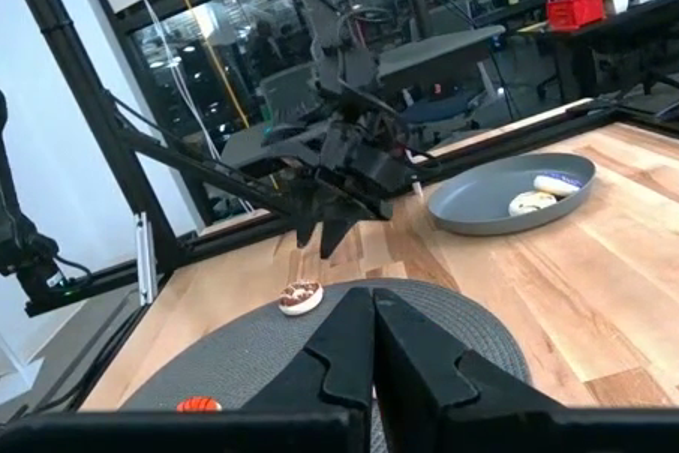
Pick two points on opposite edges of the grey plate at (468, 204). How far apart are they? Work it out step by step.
Actual size ≈ 18.4 cm
Edge pixels: (431, 211), (592, 178)
Size in the image = √((592 − 431)² + (211 − 178)²) = 164 px
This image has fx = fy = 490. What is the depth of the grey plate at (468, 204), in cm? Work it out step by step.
Depth = focal length × actual size ÷ size in the image = 490 × 18.4 ÷ 164 = 55.0 cm
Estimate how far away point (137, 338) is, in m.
0.595
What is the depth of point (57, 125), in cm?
304.3
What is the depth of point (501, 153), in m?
0.750
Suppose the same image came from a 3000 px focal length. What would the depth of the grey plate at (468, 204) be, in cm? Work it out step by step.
Depth = focal length × actual size ÷ size in the image = 3000 × 18.4 ÷ 164 = 336.6 cm
